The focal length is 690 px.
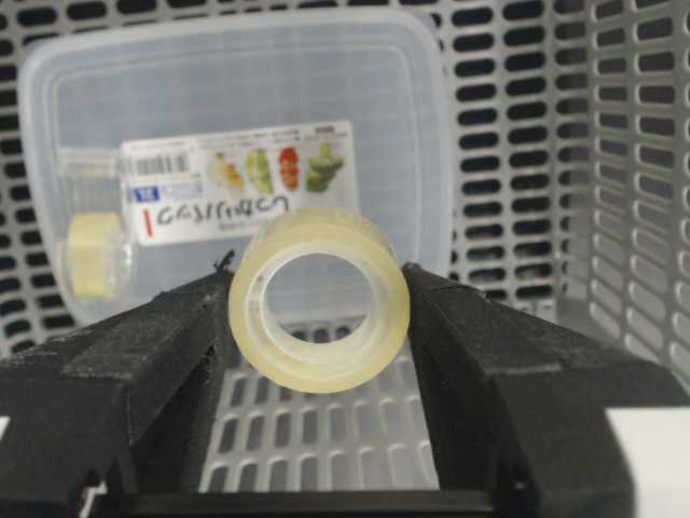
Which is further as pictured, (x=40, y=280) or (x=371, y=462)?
(x=40, y=280)

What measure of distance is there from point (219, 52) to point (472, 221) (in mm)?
192

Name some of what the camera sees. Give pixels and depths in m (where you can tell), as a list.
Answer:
- large clear plastic box [236, 97]
- cellophane tape [319, 298]: 0.363 m

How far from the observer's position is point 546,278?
1.451ft

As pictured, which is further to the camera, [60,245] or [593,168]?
[593,168]

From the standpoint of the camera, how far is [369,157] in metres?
0.343

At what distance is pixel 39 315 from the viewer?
442 millimetres

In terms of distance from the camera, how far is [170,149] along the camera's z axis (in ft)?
1.120

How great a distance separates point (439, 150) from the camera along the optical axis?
1.120 feet

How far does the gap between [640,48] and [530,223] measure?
0.129 metres

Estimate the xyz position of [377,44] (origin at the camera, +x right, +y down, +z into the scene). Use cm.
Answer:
(2.2, -10.1, 32.9)

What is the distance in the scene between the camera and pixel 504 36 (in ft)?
1.336

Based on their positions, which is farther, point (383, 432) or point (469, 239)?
point (469, 239)

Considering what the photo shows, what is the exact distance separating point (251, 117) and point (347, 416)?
0.574 ft

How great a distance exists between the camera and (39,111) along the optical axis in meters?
0.334

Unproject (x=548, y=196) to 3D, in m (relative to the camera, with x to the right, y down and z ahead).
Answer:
(0.135, -0.036, 0.428)

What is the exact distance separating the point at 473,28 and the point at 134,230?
0.226 metres

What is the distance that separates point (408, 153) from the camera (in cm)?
34.3
